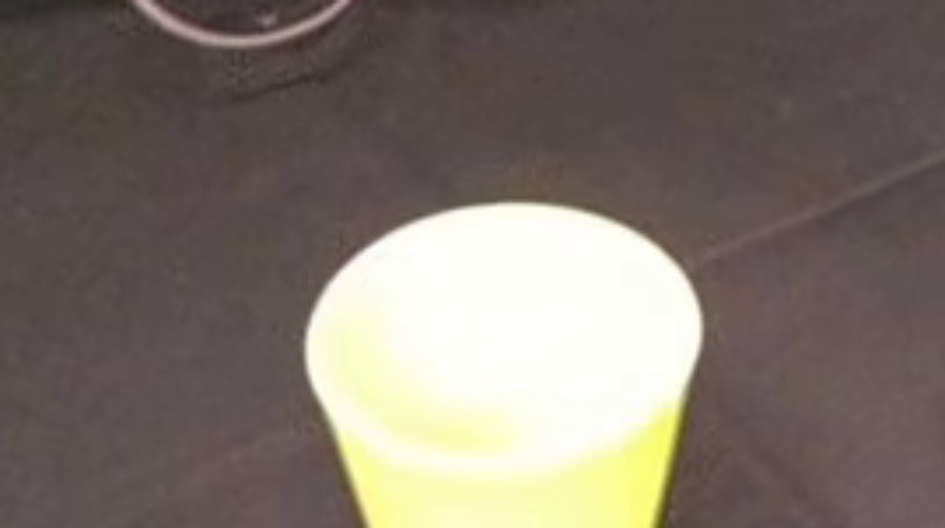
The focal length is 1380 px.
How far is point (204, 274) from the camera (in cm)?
36.8
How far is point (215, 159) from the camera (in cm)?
40.8
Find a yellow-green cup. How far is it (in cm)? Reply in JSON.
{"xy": [502, 354], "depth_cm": 26.1}
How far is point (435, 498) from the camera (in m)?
0.208
